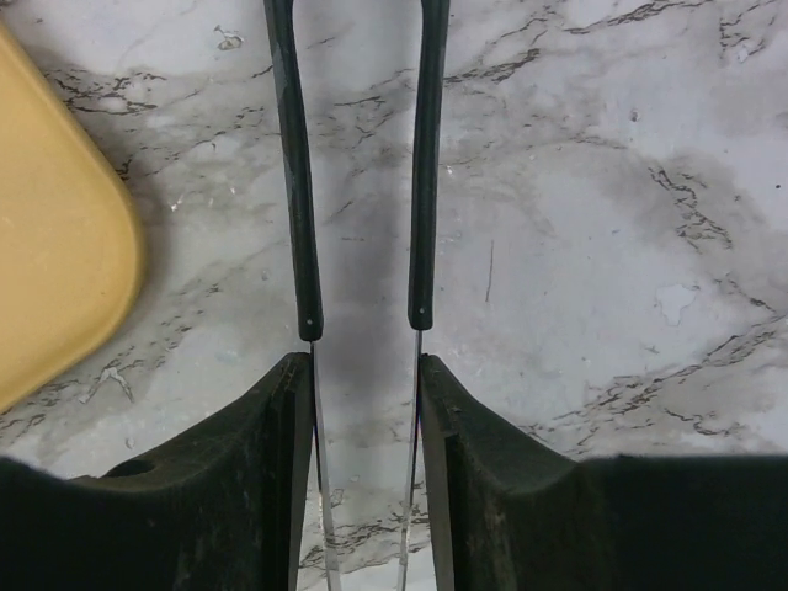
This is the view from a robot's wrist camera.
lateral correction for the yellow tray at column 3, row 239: left
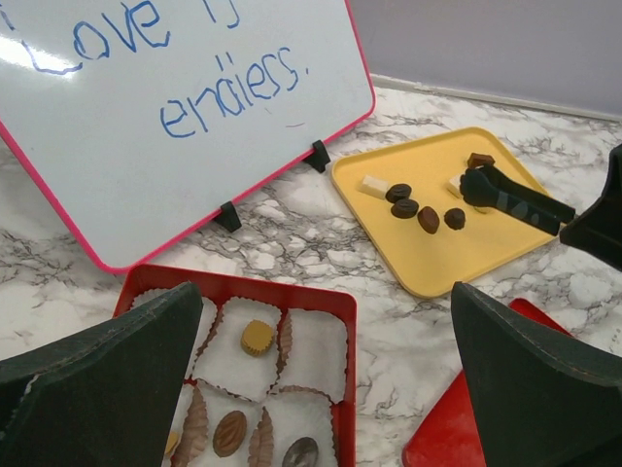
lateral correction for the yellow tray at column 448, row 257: right
